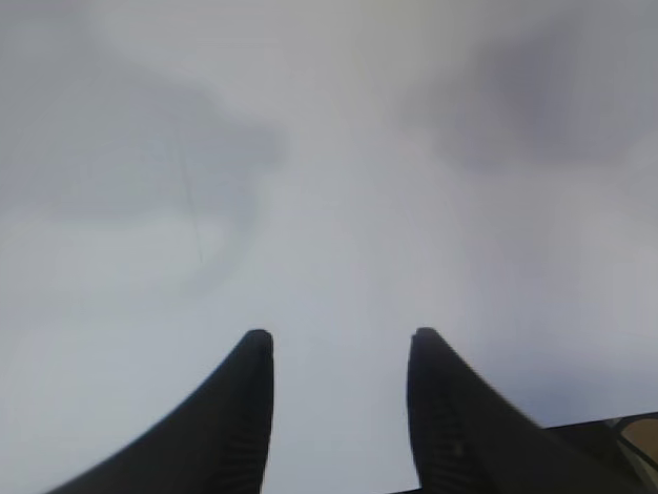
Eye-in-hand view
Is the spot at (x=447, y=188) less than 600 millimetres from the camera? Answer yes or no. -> yes
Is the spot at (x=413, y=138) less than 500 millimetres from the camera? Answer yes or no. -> yes
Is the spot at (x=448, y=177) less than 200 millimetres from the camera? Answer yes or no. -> no
